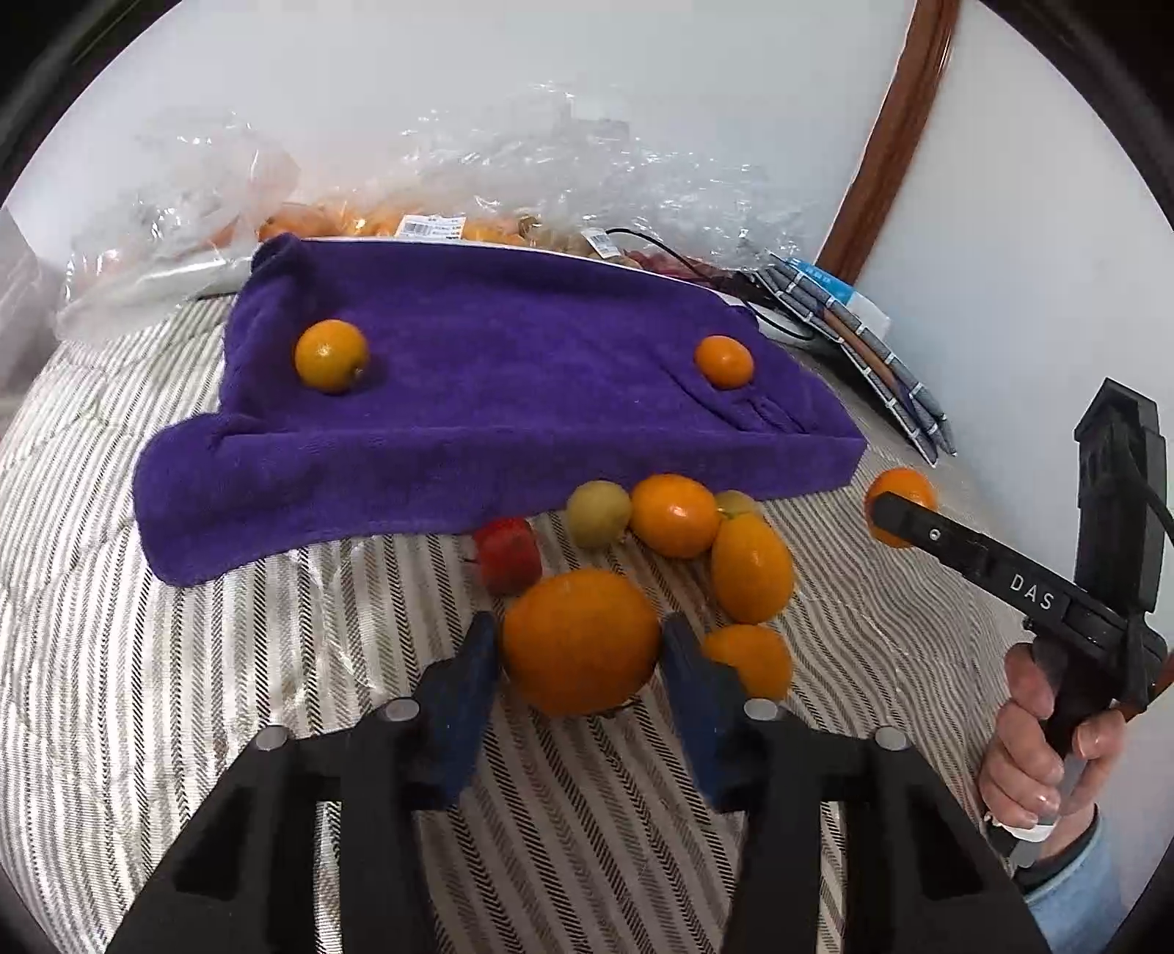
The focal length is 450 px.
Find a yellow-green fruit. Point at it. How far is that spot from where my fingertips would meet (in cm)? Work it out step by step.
Where the fingertips would meet: pixel (579, 626), depth ~ 13.1 cm
Yellow-green fruit: pixel (601, 505), depth ~ 15.9 cm
Forward = object depth - fingertip depth = 15.9 - 13.1 = 2.8 cm
Right of the fingertips ~ 0.7 cm
Down from the fingertips ~ -3.6 cm
Total distance = sqrt(forward**2 + right**2 + down**2) = sqrt(2.8**2 + 0.7**2 + (-3.6)**2) = 4.6 cm
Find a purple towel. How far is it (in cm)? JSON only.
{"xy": [519, 376], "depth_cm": 22.5}
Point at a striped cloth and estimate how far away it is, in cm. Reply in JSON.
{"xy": [580, 839], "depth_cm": 9.6}
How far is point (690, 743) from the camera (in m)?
0.081
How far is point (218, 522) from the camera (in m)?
0.106
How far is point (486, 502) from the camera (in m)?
0.151
